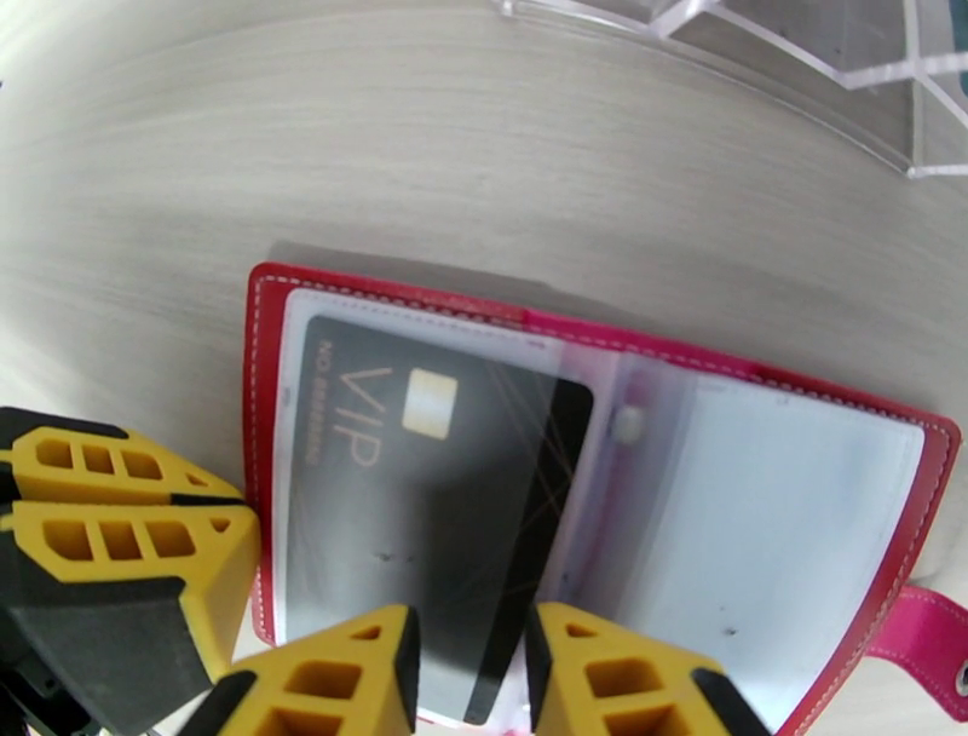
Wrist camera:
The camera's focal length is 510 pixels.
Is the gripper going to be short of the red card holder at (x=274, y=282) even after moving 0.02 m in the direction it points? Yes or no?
yes
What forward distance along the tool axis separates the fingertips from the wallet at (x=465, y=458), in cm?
1.6 cm
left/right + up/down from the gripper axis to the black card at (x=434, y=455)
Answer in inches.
0.4 in to the left and 1.2 in up
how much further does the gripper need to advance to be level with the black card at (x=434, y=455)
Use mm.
18 mm
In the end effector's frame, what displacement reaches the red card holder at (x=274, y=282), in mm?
45 mm to the left, 56 mm up and 40 mm forward
